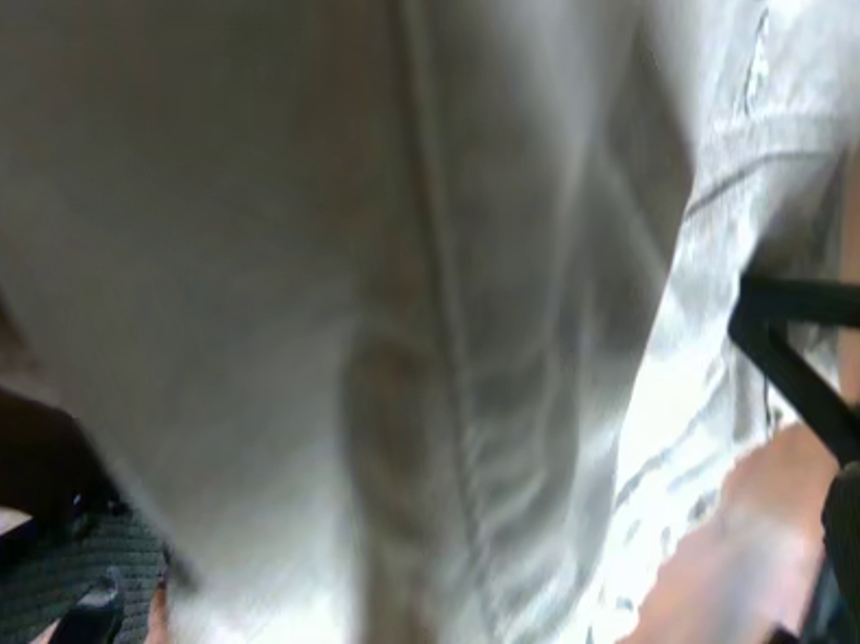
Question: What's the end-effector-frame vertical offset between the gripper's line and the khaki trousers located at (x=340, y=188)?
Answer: 3.5cm up.

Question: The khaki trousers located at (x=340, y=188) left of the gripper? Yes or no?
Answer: Yes.

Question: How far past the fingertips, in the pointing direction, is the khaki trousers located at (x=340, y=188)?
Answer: 2.6cm.

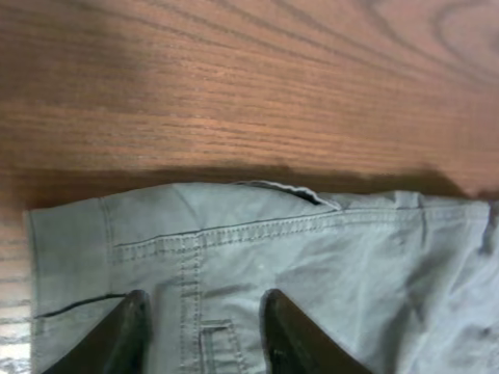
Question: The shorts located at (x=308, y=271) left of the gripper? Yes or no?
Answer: No.

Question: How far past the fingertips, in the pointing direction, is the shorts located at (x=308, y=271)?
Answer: 10.7cm.

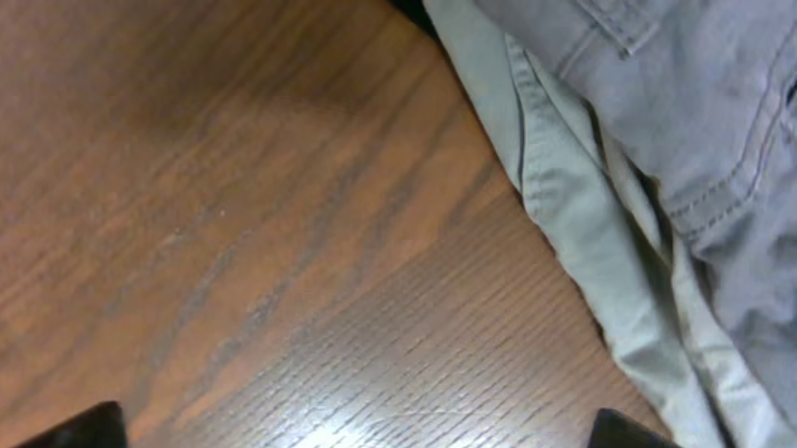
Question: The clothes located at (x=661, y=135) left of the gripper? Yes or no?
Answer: No.

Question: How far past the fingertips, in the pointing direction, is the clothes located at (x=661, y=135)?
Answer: 7.0cm.

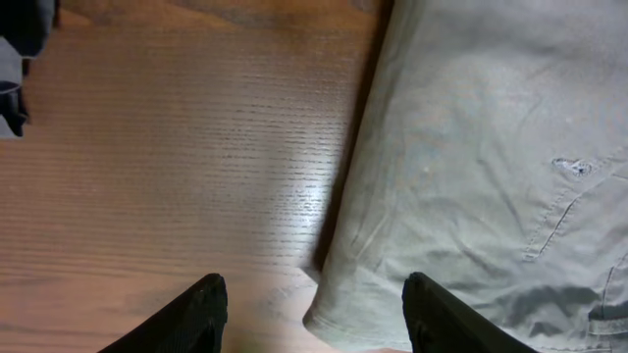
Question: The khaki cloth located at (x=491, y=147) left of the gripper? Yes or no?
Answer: No.

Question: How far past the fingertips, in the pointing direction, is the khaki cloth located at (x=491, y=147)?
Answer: 12.2cm.

